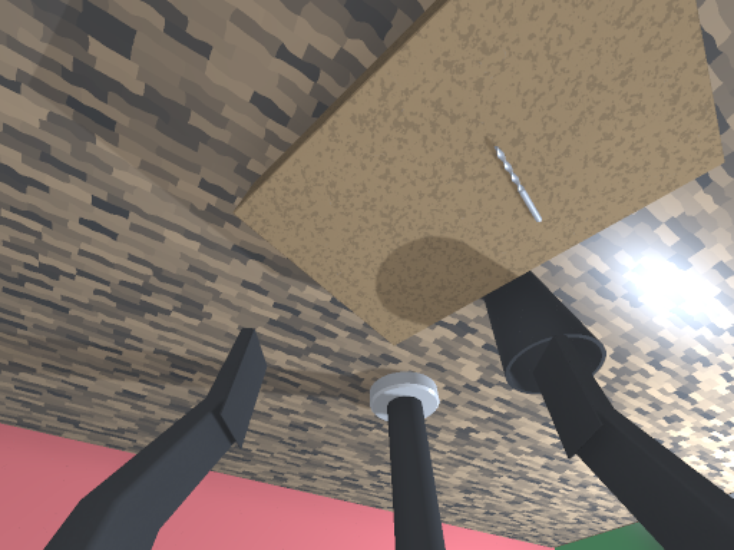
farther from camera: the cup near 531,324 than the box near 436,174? Yes
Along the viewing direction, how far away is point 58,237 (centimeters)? About 28.7 centimeters
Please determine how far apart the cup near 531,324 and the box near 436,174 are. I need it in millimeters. About 135 millimeters
